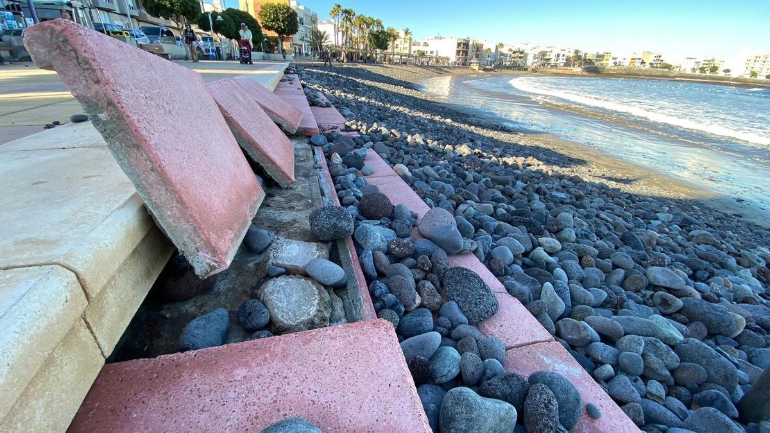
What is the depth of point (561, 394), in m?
1.282
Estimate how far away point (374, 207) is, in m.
2.488
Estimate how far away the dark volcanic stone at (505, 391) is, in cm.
129.4
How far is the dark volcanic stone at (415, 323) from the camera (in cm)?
164.6
